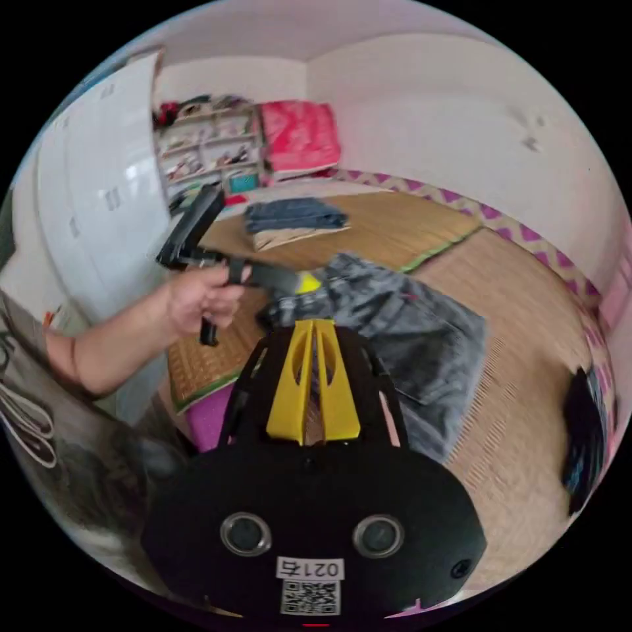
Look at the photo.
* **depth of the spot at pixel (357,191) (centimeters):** 211.7
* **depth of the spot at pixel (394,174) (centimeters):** 226.5
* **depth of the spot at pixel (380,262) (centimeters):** 82.2
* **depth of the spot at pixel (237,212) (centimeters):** 157.8
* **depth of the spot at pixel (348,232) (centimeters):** 105.6
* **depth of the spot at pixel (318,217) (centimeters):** 96.8
